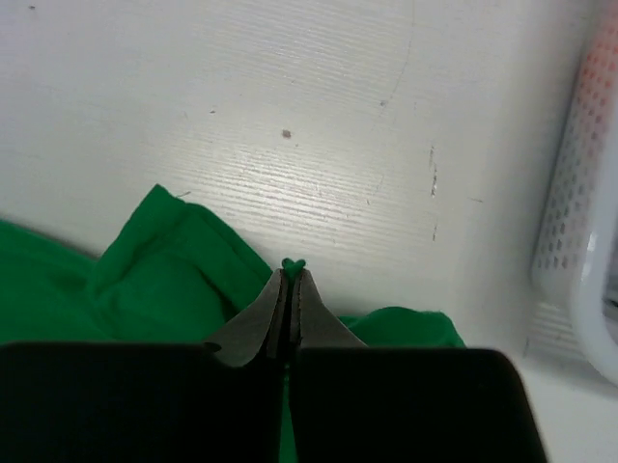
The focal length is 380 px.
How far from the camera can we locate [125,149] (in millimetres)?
269

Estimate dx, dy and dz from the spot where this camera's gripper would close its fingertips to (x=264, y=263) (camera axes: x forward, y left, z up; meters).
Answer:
(0.114, 0.025, -0.002)

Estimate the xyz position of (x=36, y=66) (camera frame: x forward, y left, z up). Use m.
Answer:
(0.270, 0.197, 0.124)

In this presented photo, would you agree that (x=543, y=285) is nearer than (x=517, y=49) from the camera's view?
Yes

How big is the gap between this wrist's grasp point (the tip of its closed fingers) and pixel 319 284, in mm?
119

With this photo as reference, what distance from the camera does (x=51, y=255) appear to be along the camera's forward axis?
0.862ft

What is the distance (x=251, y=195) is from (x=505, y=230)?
7.22 inches

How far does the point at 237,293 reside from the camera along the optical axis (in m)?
0.26

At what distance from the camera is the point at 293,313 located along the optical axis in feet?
0.33

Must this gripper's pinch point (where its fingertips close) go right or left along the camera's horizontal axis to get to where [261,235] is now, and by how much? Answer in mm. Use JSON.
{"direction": "left", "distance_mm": 28}

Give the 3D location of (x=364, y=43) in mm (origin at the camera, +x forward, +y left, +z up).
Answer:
(274, -40, 141)

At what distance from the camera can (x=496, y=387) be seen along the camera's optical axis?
0.104 ft

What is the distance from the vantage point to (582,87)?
25.1 cm

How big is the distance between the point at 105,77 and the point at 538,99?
0.32m

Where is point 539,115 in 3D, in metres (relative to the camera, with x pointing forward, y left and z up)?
(0.273, -0.168, 0.089)

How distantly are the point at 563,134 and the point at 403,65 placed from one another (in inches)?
5.01

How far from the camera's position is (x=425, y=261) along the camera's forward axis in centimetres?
26.8

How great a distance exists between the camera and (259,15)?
0.27m

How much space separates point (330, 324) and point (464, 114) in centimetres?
23.9

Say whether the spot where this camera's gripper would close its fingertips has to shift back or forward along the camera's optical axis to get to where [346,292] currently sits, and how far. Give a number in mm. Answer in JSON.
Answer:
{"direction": "forward", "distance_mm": 117}

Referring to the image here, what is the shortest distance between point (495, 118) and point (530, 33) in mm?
70

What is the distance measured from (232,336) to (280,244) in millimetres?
186

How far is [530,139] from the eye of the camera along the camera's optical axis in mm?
272
